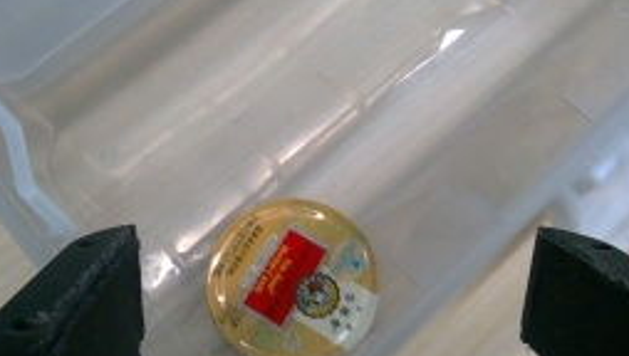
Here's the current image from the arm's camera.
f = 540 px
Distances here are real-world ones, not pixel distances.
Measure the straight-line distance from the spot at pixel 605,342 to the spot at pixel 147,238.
Approx. 20.3 cm
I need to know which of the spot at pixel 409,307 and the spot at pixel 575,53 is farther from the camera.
The spot at pixel 575,53
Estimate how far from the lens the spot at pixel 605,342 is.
Approx. 8.1 cm
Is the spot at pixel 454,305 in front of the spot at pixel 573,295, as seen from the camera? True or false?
False
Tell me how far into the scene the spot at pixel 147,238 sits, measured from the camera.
Approx. 24.4 cm
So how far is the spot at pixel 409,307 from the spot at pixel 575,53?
Approx. 16.0 cm
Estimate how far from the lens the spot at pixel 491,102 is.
Approx. 27.5 cm
